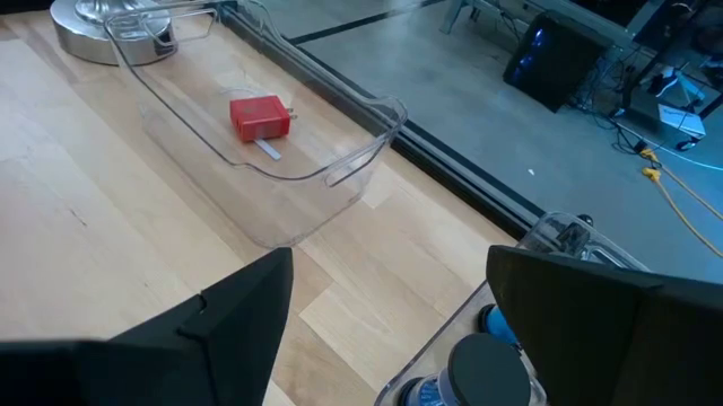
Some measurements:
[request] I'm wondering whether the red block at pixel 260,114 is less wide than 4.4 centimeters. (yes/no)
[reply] No
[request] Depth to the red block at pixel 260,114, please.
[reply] The depth is 41.2 centimeters.
